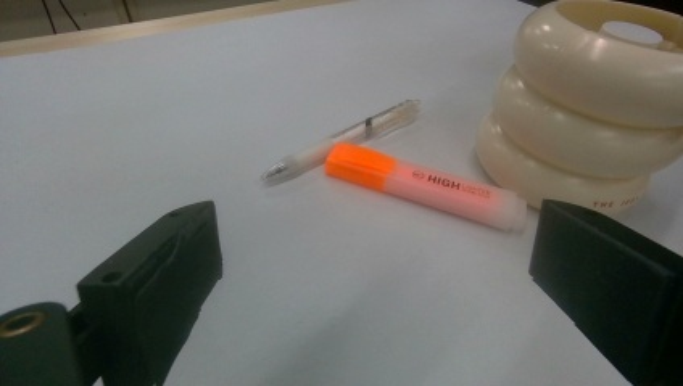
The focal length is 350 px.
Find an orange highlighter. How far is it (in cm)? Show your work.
Pixel: (487, 205)
Endpoints: (327, 156), (526, 216)
Size in pixels = √((526 - 327)² + (216 - 156)²) = 208 px
Physical size ≈ 12.2 cm
Distance from the camera = focal length × physical size / size in pixels = 350 × 12.2 / 208 = 20.5 cm
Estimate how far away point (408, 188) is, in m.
0.208
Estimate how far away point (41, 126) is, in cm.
23.8
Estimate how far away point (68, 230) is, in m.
0.182
